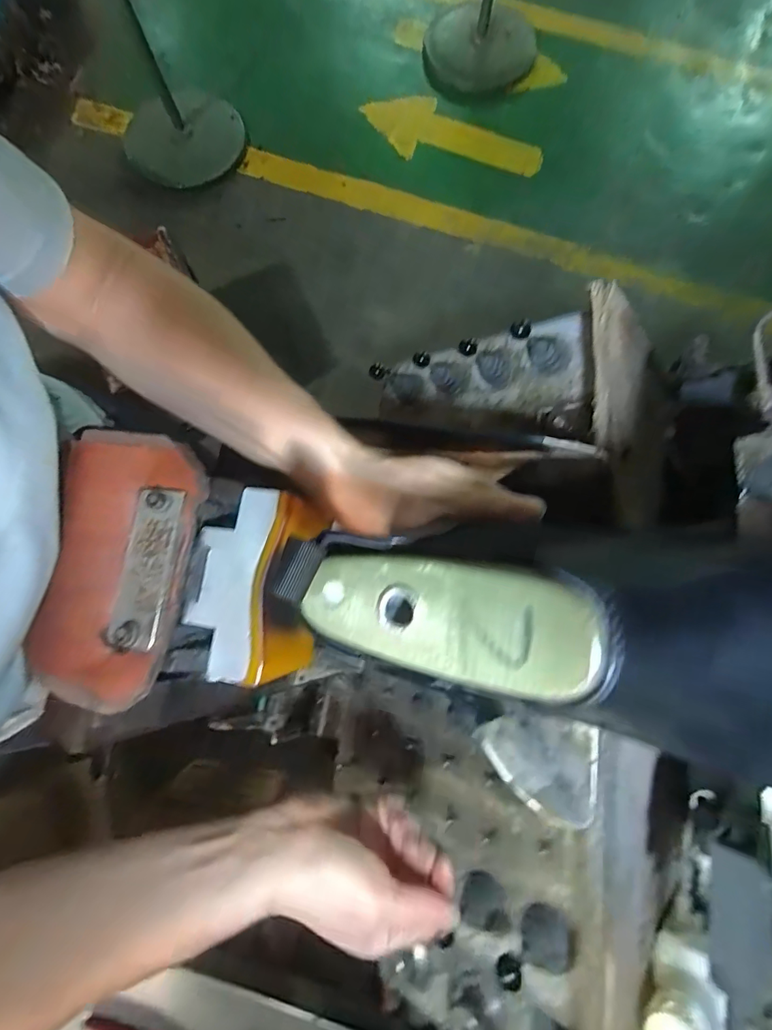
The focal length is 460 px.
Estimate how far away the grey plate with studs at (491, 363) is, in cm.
58.7
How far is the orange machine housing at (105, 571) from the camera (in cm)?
25.9
